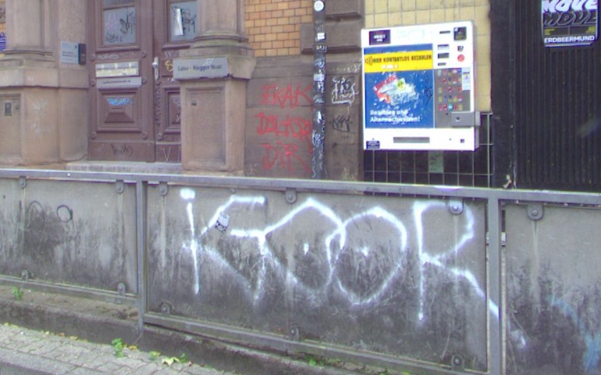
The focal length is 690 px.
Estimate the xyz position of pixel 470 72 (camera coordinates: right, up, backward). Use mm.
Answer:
(1313, 873, -5579)

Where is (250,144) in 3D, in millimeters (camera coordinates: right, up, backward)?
(-500, 408, -6841)

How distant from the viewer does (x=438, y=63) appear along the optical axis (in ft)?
19.3

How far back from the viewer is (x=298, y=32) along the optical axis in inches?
269

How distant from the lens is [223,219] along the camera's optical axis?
12.9 ft

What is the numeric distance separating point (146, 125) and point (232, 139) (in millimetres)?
2021

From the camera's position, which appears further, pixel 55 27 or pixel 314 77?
pixel 55 27

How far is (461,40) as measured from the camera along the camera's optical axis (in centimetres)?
577

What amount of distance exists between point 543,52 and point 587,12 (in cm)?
45

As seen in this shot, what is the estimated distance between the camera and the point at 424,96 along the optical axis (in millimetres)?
5926

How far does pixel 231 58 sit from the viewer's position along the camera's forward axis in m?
6.49

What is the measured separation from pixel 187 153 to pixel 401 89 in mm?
2174

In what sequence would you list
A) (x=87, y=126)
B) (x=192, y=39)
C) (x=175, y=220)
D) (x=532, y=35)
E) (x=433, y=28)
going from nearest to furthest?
1. (x=175, y=220)
2. (x=433, y=28)
3. (x=532, y=35)
4. (x=192, y=39)
5. (x=87, y=126)

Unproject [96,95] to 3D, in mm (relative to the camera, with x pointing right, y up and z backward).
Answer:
(-2572, 1108, -8419)

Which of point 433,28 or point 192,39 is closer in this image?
point 433,28

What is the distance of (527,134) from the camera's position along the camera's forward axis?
20.9 feet

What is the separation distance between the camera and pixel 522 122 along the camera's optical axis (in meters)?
6.35

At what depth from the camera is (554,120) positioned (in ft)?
20.6

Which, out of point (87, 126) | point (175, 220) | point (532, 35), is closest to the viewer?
point (175, 220)

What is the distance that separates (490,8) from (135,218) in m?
3.70

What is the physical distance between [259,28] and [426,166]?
2114 millimetres

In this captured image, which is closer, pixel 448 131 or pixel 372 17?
pixel 448 131

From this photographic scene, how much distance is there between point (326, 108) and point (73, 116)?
11.3 ft
